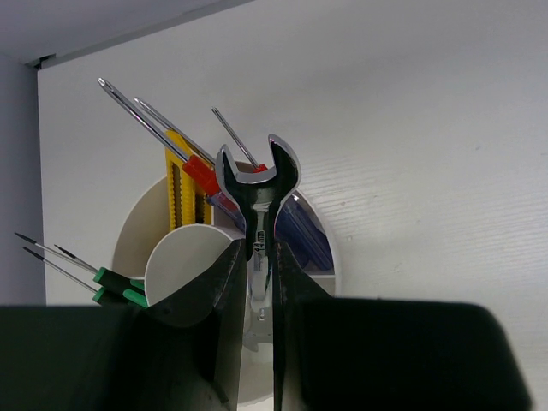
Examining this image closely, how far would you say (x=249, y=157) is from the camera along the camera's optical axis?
0.290 meters

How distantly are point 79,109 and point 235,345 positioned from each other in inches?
14.15

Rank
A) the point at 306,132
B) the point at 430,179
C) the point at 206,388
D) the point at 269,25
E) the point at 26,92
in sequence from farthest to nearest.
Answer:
1. the point at 26,92
2. the point at 269,25
3. the point at 306,132
4. the point at 430,179
5. the point at 206,388

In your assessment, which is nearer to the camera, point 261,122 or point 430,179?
point 430,179

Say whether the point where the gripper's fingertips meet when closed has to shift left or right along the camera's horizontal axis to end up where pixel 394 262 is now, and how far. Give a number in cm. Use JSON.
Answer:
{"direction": "right", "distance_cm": 10.3}

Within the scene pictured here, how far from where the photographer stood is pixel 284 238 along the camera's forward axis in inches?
8.03

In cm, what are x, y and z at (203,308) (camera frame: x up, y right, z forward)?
(-2.2, -1.5, 7.6)

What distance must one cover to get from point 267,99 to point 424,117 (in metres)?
0.136

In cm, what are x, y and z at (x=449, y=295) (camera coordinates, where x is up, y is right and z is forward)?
(-6.4, 13.5, 25.0)

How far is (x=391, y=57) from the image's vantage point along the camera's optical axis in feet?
0.931

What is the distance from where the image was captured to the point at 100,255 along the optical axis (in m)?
0.332

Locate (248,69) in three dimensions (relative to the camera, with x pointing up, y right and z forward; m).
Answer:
(0.134, -0.021, 0.317)

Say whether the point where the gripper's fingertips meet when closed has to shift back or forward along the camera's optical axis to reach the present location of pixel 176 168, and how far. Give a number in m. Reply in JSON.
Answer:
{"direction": "forward", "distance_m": 0.048}

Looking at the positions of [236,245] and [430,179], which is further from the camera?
[430,179]

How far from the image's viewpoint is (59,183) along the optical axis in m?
0.357

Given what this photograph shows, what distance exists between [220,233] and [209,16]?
263 millimetres

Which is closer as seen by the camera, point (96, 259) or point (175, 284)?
point (175, 284)

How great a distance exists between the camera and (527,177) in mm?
247

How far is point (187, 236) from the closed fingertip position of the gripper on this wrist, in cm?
5.3

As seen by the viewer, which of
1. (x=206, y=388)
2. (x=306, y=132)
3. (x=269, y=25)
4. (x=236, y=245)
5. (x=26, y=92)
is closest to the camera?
(x=206, y=388)

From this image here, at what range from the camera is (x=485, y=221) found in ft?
0.823

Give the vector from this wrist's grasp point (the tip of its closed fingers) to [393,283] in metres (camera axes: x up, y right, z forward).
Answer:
(-0.040, 0.102, 0.112)

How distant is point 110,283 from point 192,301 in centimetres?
14.5

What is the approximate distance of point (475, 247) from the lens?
0.250 metres

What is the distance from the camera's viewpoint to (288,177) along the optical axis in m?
0.115

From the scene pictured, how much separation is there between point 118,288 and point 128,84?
0.792 feet

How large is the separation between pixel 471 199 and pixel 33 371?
0.287 meters
